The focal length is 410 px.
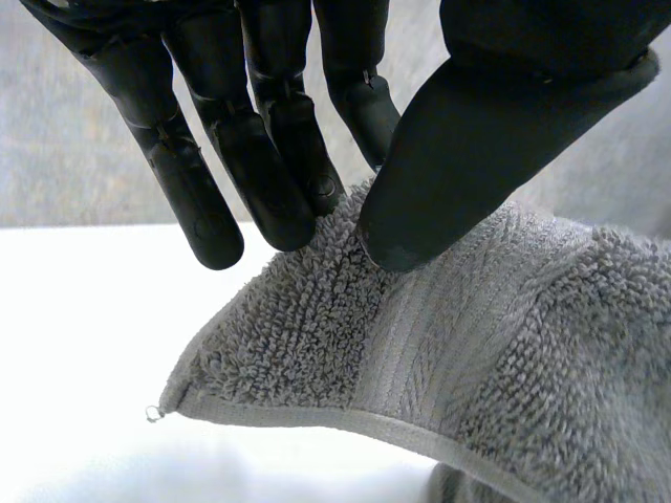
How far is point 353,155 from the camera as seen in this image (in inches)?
29.71

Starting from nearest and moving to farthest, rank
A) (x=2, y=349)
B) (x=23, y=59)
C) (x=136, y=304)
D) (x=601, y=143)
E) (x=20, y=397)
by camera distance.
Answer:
(x=20, y=397)
(x=2, y=349)
(x=136, y=304)
(x=23, y=59)
(x=601, y=143)

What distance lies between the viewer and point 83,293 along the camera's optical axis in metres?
0.416

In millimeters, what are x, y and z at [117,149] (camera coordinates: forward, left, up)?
(613, 328, 159)

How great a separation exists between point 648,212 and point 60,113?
4.481ft

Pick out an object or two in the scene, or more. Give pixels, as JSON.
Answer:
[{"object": "towel", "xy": [472, 347]}]

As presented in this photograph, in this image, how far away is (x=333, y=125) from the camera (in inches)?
28.39

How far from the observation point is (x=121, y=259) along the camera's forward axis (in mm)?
513

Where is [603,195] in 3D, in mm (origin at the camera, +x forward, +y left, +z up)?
(1036, -677, 151)

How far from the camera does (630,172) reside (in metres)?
1.043

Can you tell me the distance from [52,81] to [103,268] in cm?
28.9

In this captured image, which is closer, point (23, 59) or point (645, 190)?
point (23, 59)

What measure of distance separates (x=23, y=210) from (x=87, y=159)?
0.117 metres

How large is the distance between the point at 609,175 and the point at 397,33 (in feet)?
2.232

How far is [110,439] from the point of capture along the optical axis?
24.4cm

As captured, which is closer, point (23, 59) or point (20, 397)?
point (20, 397)

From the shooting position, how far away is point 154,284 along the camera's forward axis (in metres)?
0.450

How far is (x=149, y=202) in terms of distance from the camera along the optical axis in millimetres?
654
